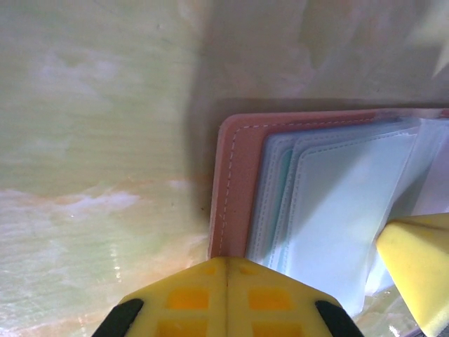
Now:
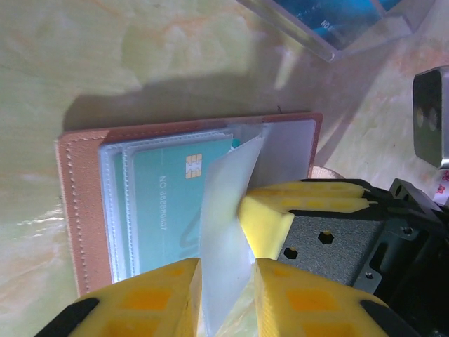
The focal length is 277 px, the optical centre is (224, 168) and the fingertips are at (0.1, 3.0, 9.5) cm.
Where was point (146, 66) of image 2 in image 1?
[324, 41]
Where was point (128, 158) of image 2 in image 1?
[297, 157]
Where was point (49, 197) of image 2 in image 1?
[193, 207]
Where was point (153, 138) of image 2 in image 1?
[326, 131]
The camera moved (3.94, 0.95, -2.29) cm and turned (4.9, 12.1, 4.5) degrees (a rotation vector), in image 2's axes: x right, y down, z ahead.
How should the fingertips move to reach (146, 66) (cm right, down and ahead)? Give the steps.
Same point in image 1: (324, 41)
Lens distortion: small
With the camera's turn undone = (324, 41) rotated by (-4.9, -12.1, -4.5) degrees = (251, 69)
Parallax in x = 251 - 146 = 105 px
Pixels from centre = 251 - 224 = 27 px
Depth = (focal length * move right - pixels from centre * move ahead) / parallax = (277 * 3.94 - 27 * (-2.29)) / 105 = (1091.38 - (-61.83)) / 105 = 1153.21 / 105 = 11.0 cm
Right of the camera = (x - centre x) * depth / focal length = (146 - 224) * 11.0 / 277 = -3.1 cm
Down from the camera = (y - centre y) * depth / focal length = (66 - 168) * 11.0 / 277 = -4.1 cm
From the fingertips = (right, down, depth) - fingertips = (-3.1, -4.1, 11.0) - (0.1, 3.0, 9.5) = (-3.2, -7.1, 1.5) cm
Between the fingers? no
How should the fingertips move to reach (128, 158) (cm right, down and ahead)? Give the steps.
Same point in image 1: (297, 157)
Lens distortion: small
With the camera's turn undone = (297, 157) rotated by (-4.9, -12.1, -4.5) degrees = (237, 177)
Parallax in x = 237 - 128 = 109 px
Pixels from centre = 237 - 224 = 13 px
Depth = (focal length * move right - pixels from centre * move ahead) / parallax = (277 * 3.94 - 13 * (-2.29)) / 109 = (1091.38 - (-29.77)) / 109 = 1121.15 / 109 = 10.3 cm
Right of the camera = (x - centre x) * depth / focal length = (128 - 224) * 10.3 / 277 = -3.6 cm
Down from the camera = (y - centre y) * depth / focal length = (158 - 168) * 10.3 / 277 = -0.4 cm
From the fingertips = (right, down, depth) - fingertips = (-3.6, -0.4, 10.3) - (0.1, 3.0, 9.5) = (-3.7, -3.4, 0.8) cm
Between the fingers? no
